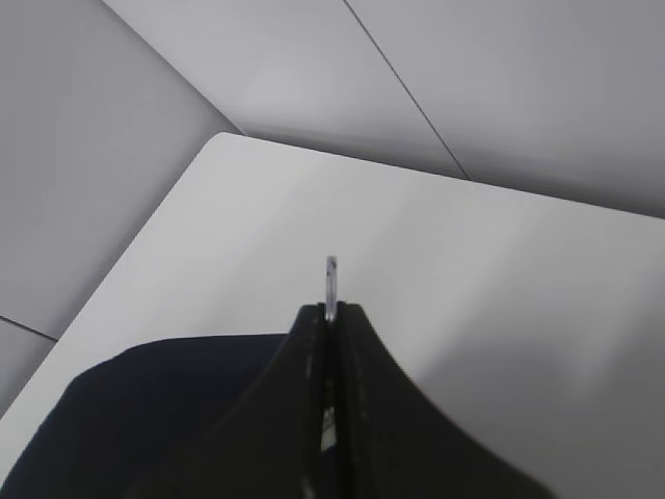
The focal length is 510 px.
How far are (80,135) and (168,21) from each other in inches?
8.02

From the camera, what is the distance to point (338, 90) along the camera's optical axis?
47.1 centimetres

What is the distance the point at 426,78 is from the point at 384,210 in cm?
11.4

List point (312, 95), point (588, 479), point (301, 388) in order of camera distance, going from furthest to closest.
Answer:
point (312, 95)
point (588, 479)
point (301, 388)

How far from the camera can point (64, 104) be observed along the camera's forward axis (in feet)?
2.10

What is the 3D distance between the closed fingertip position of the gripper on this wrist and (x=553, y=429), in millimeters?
195

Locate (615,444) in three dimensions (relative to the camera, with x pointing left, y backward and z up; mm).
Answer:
(-132, -241, -100)

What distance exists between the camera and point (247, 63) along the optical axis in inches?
21.18

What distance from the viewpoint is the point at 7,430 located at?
25.25 inches

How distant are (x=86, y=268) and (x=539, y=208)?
60.4cm

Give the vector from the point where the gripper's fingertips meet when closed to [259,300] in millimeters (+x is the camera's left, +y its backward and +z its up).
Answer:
(68, -348, -39)

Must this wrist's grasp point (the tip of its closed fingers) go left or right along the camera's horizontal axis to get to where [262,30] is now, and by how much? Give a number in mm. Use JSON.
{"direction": "left", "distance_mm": 63}

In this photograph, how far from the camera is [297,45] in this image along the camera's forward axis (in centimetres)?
44.0

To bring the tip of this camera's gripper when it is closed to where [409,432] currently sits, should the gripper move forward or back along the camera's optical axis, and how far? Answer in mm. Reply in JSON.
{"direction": "back", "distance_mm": 51}

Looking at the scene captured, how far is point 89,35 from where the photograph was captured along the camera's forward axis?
639 millimetres

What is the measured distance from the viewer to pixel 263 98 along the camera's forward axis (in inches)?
23.57

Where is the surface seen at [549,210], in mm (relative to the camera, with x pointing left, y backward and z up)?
(-140, -335, 13)

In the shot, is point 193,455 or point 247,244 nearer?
point 193,455

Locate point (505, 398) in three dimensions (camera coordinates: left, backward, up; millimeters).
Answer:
(-95, -285, -93)

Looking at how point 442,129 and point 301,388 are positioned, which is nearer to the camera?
point 301,388

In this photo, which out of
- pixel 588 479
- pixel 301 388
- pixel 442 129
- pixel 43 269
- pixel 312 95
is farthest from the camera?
pixel 43 269

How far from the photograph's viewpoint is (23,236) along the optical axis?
0.65 metres

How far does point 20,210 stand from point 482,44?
592 mm

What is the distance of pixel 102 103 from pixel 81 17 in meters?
0.10

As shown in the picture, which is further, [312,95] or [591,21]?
[312,95]

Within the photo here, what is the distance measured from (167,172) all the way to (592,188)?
569 mm

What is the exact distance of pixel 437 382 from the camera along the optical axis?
31.6 centimetres
